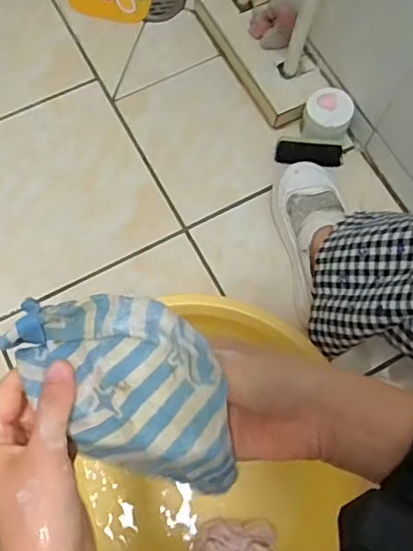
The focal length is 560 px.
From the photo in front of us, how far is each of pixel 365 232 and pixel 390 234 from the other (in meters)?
0.049

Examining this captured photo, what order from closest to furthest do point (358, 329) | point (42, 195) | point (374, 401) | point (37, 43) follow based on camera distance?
point (374, 401)
point (358, 329)
point (42, 195)
point (37, 43)

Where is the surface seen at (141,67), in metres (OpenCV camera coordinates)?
(-0.109, -0.350, 0.932)

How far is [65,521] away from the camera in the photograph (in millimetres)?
286

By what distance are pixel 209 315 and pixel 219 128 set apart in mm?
365

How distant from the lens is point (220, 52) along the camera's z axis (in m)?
0.948

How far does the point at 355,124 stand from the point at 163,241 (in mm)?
350

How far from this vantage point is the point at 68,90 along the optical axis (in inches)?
35.56

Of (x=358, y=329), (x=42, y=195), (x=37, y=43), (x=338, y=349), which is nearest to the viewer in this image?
(x=358, y=329)

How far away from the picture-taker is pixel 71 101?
0.892 m

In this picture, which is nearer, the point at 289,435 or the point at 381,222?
the point at 289,435

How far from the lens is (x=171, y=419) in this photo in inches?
12.29

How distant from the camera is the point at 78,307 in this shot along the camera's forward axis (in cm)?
31.9

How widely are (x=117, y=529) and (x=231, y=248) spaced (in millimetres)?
410

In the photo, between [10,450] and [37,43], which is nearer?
[10,450]

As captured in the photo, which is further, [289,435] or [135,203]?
[135,203]

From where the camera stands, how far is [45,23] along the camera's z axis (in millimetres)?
951

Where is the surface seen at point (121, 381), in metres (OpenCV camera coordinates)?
(-0.048, 0.060, 0.313)

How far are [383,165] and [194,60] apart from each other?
36.0cm

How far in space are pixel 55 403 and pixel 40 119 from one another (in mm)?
671

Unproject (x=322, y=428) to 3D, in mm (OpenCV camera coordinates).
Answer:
(65, 85, 313)

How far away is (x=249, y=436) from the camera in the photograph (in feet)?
1.112

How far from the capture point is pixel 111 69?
925 mm
